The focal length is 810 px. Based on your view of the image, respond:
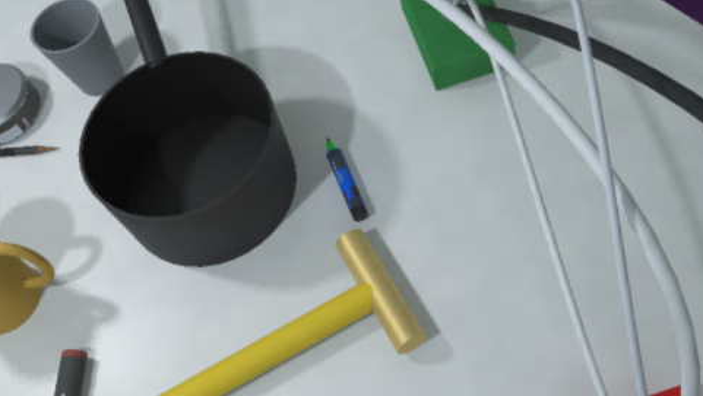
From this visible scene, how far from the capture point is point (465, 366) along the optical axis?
647 millimetres

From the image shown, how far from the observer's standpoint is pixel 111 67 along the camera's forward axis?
32.54 inches

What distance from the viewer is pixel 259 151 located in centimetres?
77.5

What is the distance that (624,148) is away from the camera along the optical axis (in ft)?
2.354

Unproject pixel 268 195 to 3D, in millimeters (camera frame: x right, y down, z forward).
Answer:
(-71, -3, 693)

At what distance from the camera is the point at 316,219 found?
73.4 centimetres

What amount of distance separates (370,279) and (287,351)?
0.289 feet

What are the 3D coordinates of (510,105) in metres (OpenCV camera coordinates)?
(0.116, -0.067, 0.591)

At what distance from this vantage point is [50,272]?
695mm

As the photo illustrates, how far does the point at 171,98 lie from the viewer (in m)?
0.773

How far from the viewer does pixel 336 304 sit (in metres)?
0.663

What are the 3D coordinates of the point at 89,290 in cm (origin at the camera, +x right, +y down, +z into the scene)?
(-23.4, 8.2, 73.7)

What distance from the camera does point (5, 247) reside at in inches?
25.86
